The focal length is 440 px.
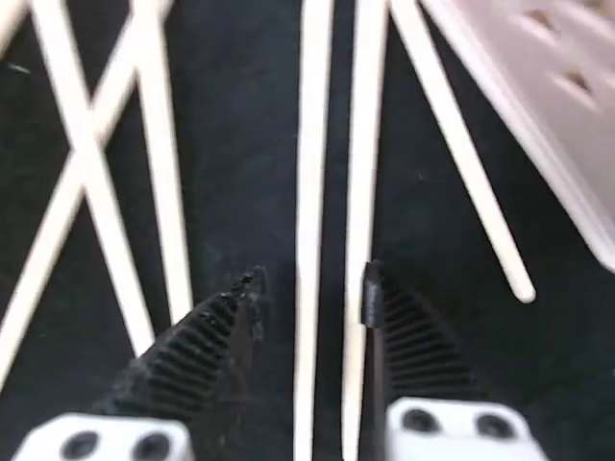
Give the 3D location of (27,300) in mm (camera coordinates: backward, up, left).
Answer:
(-135, -23, 85)

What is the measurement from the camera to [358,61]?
119 mm

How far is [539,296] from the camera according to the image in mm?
145

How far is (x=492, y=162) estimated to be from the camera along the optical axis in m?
0.129

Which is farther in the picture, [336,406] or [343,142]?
[336,406]

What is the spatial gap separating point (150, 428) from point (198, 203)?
68 millimetres

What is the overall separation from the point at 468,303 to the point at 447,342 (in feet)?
0.171

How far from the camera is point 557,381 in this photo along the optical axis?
0.156 meters

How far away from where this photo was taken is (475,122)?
12.5 centimetres

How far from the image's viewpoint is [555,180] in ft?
0.428

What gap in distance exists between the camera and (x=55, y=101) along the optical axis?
119 millimetres

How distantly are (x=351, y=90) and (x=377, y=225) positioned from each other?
0.041m

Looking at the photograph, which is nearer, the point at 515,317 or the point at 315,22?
the point at 315,22

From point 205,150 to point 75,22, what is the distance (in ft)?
0.148

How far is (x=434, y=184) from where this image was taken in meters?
0.131

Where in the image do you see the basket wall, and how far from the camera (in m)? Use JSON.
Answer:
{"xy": [548, 107], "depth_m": 0.113}

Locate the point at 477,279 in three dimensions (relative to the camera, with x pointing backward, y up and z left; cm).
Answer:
(-14.1, -1.8, -5.7)
